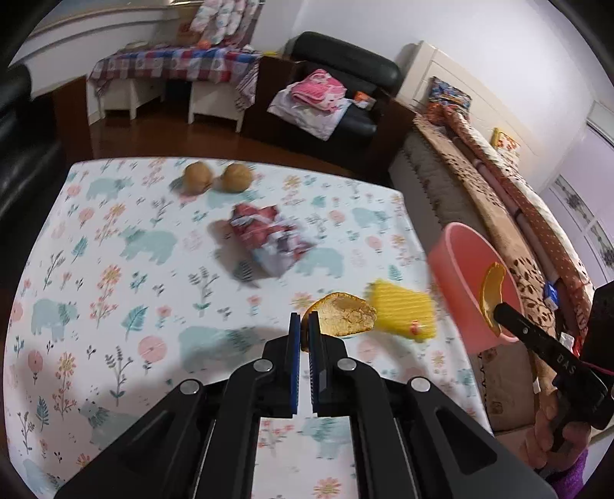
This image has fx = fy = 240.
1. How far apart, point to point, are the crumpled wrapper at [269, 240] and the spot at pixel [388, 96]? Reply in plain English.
The actual distance between the crumpled wrapper at [269, 240] and the spot at pixel [388, 96] is close to 134 cm.
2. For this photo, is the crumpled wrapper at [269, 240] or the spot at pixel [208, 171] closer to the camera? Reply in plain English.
Between the crumpled wrapper at [269, 240] and the spot at pixel [208, 171], the lens is nearest to the crumpled wrapper at [269, 240].
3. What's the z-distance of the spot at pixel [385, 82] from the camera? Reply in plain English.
In this image, the depth of the spot at pixel [385, 82] is roughly 129 cm.
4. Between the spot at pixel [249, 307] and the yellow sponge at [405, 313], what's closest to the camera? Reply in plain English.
In the depth comparison of the spot at pixel [249, 307] and the yellow sponge at [405, 313], the closer one is the spot at pixel [249, 307].
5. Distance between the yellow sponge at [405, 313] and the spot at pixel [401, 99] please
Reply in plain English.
The distance from the yellow sponge at [405, 313] to the spot at pixel [401, 99] is 187 cm.
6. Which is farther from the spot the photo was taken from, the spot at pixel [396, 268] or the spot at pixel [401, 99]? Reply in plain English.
Comparing the spot at pixel [401, 99] and the spot at pixel [396, 268], the more distant object is the spot at pixel [401, 99].
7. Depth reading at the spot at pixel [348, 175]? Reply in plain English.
The spot at pixel [348, 175] lies at roughly 134 cm from the camera.
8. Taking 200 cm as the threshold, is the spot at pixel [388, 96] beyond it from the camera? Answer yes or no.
No.
